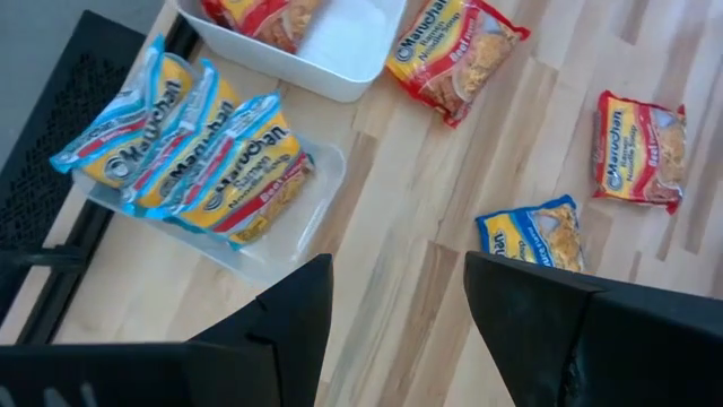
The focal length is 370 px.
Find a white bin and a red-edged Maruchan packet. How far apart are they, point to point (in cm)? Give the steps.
White bin: at (334, 44), depth ≈ 41.3 cm
Red-edged Maruchan packet: at (638, 146), depth ≈ 43.7 cm
Difference in the image plane ≈ 38.1 cm
Depth difference = 43.7 - 41.3 = 2.4 cm
Total distance = sqrt(difference in the image plane^2 + depth difference^2) = sqrt(38.1^2 + 2.4^2) = 38.2 cm
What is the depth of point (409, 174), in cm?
42.0
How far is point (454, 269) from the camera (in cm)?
41.8
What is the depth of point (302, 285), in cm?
8.1
